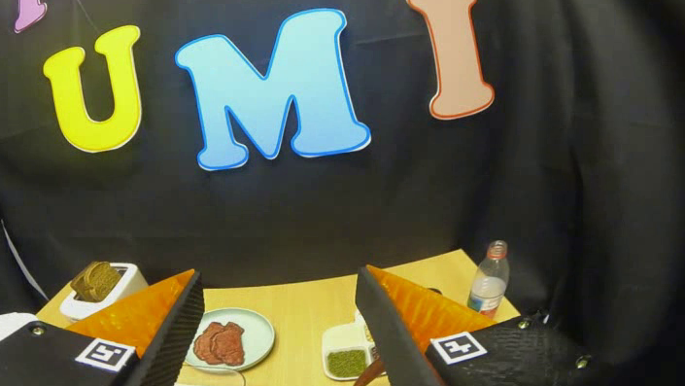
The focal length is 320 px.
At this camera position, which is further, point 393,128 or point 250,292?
point 250,292

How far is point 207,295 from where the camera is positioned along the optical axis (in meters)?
0.647

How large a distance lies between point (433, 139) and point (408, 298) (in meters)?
0.492

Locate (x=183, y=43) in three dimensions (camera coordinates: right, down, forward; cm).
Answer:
(-29.3, -31.7, 46.4)

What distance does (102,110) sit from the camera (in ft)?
1.609

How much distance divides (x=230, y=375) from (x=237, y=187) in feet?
1.345

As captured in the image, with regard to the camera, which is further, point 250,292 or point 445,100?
point 250,292

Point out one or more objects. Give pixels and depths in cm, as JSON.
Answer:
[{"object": "toaster", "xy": [124, 284], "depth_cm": 45.6}, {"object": "bottle", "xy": [488, 279], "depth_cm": 40.4}, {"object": "divided dish", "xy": [349, 350], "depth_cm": 46.8}, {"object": "plate", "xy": [231, 340], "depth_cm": 49.3}]

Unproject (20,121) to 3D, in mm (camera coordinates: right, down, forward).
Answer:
(-840, -173, 465)

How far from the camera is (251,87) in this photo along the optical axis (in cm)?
50.2

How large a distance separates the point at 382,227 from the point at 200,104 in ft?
1.461

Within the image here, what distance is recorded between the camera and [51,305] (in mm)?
508

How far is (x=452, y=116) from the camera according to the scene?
55.1cm

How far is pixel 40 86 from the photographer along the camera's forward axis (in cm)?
44.2

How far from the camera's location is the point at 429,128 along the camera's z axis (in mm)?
557

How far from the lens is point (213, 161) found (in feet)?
1.800

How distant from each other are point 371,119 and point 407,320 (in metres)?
0.479
